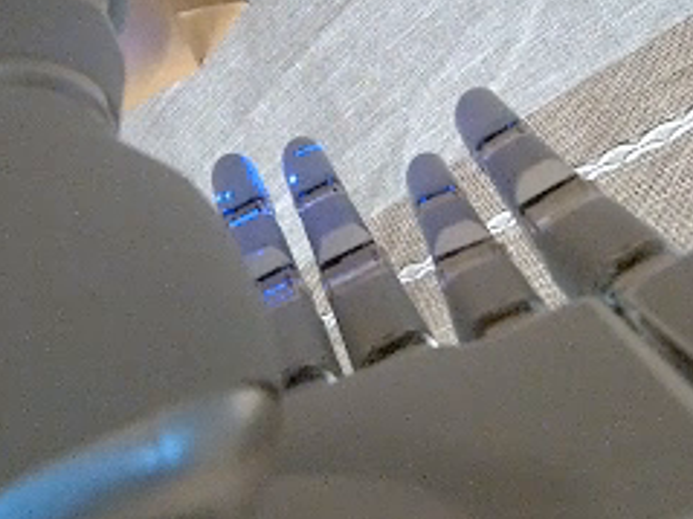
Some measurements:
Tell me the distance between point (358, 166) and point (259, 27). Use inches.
5.0 inches
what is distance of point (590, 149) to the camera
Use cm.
43.3 centimeters
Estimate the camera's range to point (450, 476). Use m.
0.063 meters
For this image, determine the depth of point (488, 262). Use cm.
11.1 centimeters
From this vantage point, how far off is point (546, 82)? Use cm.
42.1 centimeters
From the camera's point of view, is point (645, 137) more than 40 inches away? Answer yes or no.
No
